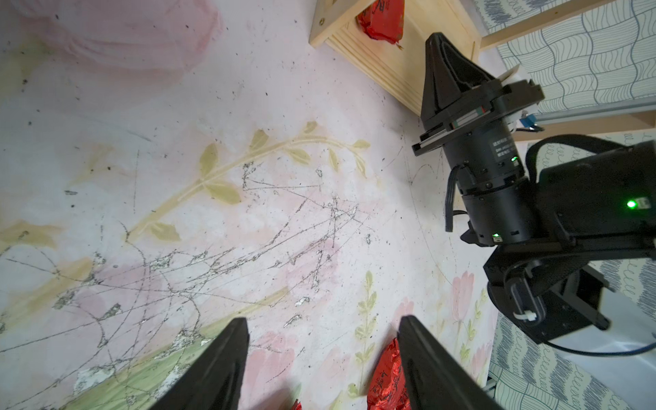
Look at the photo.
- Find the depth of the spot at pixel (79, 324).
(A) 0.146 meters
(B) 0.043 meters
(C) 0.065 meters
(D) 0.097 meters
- (A)
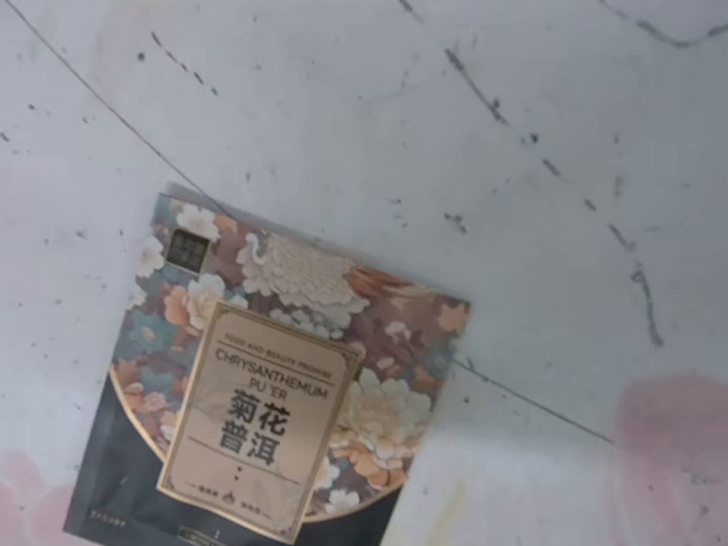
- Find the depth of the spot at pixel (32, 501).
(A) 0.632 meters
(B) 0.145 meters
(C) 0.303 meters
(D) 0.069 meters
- (B)
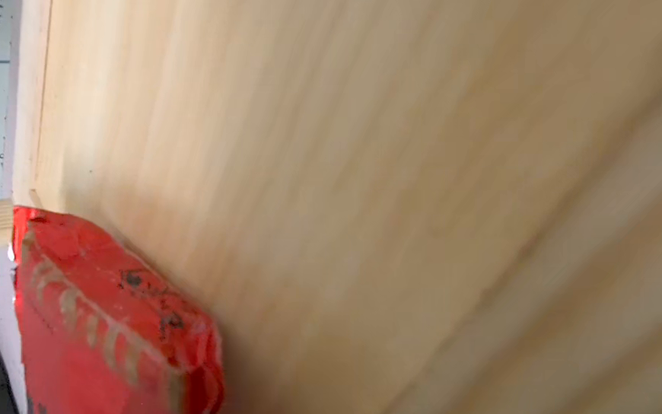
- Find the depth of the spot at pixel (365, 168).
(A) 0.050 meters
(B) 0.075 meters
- (B)
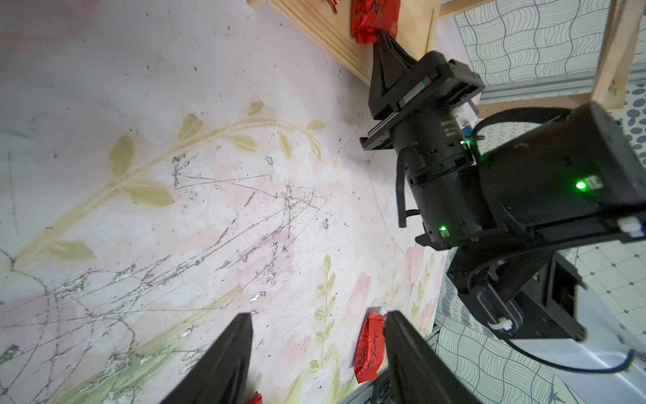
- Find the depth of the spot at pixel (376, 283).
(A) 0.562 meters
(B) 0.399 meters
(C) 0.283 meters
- (B)
